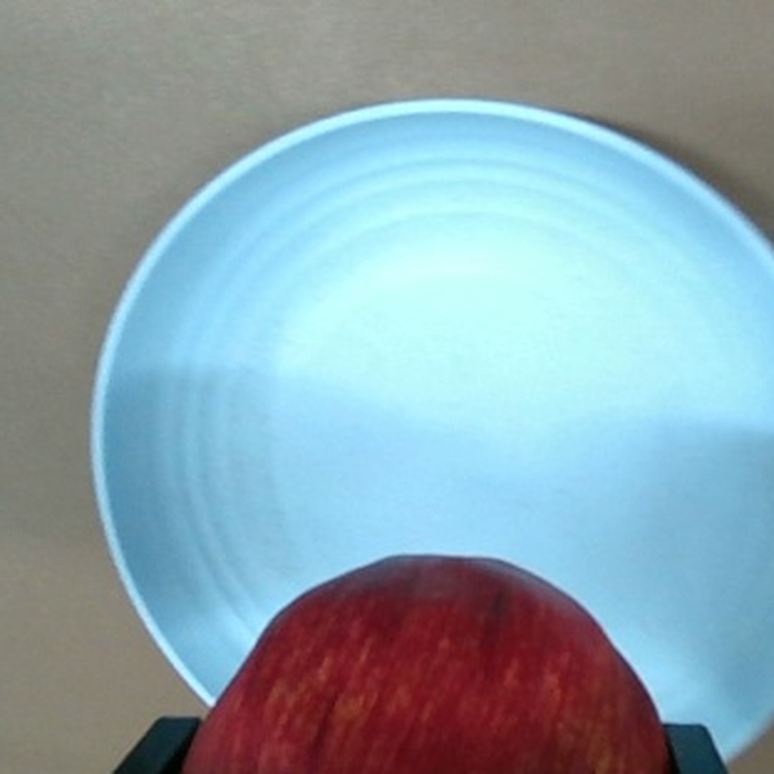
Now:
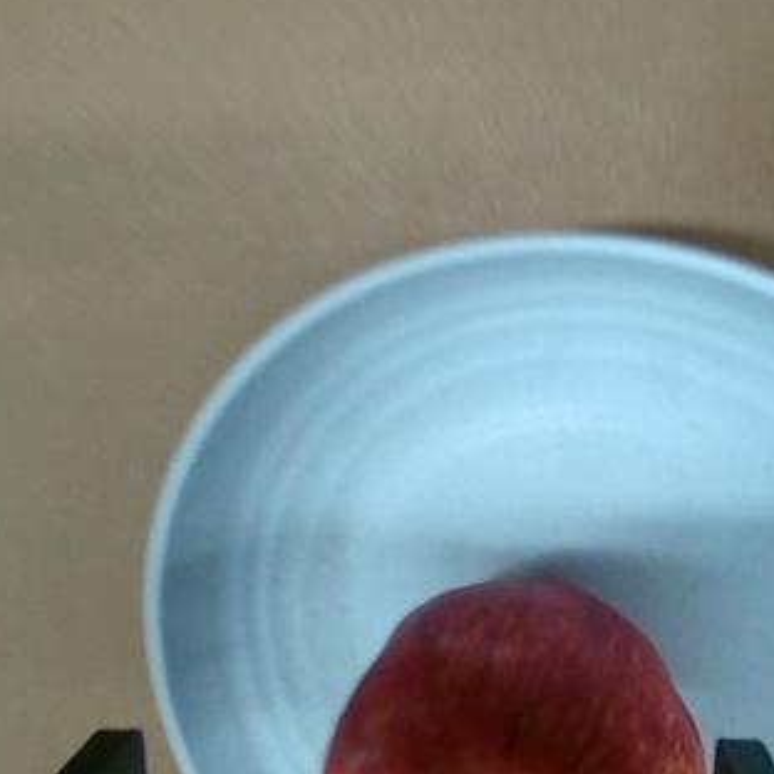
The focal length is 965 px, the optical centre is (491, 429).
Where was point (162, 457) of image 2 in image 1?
[102, 272]
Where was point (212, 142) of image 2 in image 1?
out of view
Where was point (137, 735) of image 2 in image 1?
on the gripper
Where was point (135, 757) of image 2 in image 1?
on the gripper
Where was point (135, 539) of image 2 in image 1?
[64, 347]
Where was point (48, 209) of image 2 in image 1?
[17, 28]
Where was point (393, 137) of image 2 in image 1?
[355, 8]
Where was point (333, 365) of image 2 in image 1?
[285, 196]
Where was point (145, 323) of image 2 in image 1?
[101, 146]
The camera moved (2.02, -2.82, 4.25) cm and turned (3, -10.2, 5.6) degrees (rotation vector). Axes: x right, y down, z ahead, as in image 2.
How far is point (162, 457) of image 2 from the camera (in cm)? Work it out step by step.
Same point in image 1: (102, 272)
Lens distortion: small
With the camera's turn undone = (102, 272) rotated by (-3, 10.2, -5.6) degrees = (282, 359)
Parallax in x = 282 − 162 = 120 px
Pixels from centre = 282 − 491 = -209 px
Depth = (focal length × move right − pixels from centre × move ahead) ÷ parallax = (965 × 2.02 − (-209) × 4.25) ÷ 120 = (1949.3 − (-888.25)) ÷ 120 = 2837.55 ÷ 120 = 23.6 cm
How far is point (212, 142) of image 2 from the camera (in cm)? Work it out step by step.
Same point in image 1: out of view, so can't triangulate
Depth by eye ≈ 21.3 cm
